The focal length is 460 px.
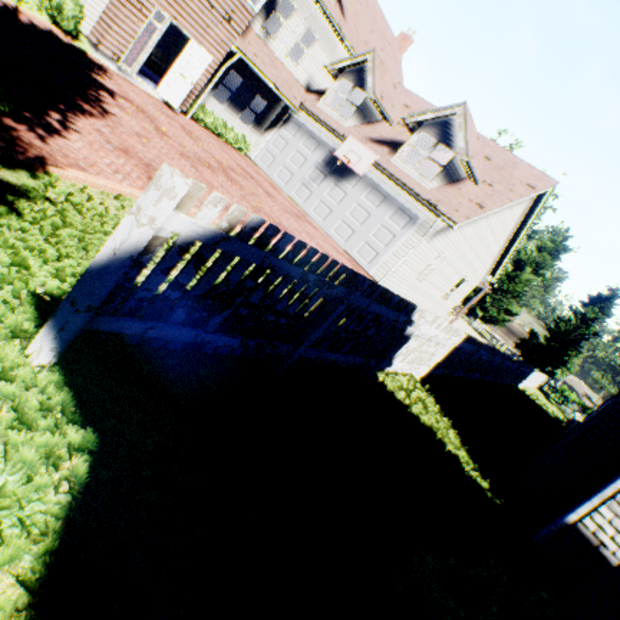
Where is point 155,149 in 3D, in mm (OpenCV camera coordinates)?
(-3615, -3755, 10160)

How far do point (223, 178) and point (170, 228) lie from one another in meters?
11.2

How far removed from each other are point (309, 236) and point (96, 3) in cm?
1038

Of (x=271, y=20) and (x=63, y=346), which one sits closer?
(x=63, y=346)

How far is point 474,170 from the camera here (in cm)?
1843

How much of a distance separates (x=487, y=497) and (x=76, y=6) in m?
16.7

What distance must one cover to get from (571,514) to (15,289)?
675cm

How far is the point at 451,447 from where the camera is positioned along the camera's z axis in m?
7.43

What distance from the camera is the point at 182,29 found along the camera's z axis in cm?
1498

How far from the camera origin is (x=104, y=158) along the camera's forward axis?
7.56 meters

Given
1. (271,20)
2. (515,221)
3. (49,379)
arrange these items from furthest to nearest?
(515,221)
(271,20)
(49,379)

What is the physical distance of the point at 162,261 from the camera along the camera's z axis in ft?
8.85

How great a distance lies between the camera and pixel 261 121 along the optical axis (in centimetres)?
2168

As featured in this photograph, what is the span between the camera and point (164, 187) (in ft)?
7.23

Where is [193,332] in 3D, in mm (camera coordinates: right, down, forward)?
(-890, 162, 3390)

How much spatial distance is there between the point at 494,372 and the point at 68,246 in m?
15.9

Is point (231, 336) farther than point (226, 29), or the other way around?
point (226, 29)

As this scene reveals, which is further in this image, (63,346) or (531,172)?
(531,172)

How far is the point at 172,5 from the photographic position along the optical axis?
14212 millimetres

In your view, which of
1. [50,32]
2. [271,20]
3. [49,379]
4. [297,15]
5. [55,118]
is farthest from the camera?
[271,20]

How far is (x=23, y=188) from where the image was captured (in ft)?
16.8

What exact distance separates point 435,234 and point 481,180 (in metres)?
3.74

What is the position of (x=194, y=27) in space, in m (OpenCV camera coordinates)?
(-4.07, -9.96, 15.22)
